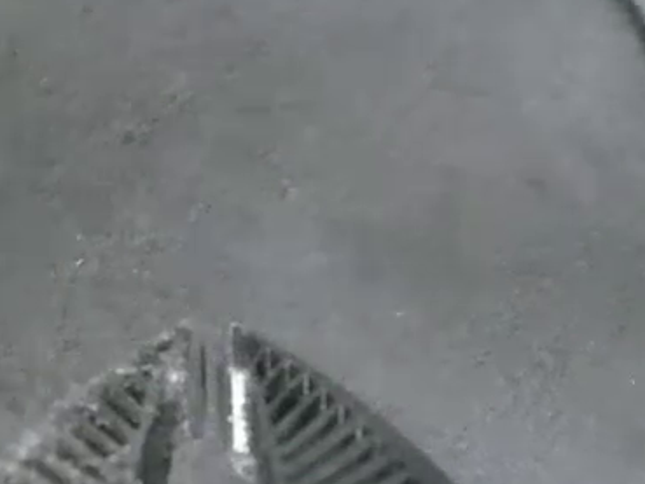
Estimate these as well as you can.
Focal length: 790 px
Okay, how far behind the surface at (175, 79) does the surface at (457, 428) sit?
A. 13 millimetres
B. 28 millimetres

B

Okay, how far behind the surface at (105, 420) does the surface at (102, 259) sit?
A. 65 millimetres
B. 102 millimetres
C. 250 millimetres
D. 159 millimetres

A

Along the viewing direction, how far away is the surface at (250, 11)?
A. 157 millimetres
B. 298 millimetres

A

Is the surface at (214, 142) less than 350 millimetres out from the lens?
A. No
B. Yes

B

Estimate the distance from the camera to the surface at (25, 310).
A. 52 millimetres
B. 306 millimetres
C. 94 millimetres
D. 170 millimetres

D

